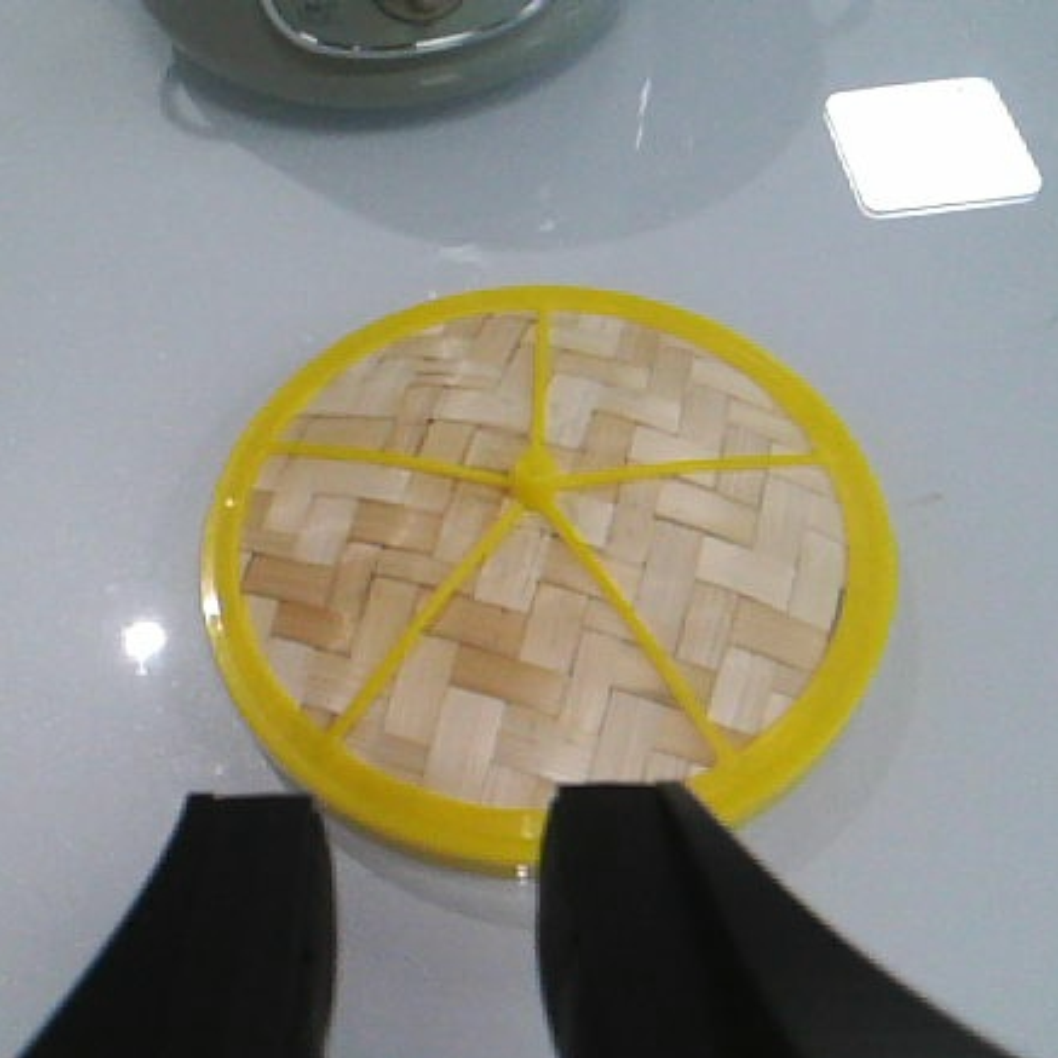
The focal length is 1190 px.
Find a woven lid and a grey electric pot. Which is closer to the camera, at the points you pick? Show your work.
Woven lid: pixel (545, 538), depth ≈ 36.7 cm
Grey electric pot: pixel (352, 54), depth ≈ 47.0 cm
Compare the depths: 36.7 < 47.0
Closer to the camera: woven lid
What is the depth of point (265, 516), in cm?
39.7
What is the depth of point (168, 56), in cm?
56.5
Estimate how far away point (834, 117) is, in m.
0.51
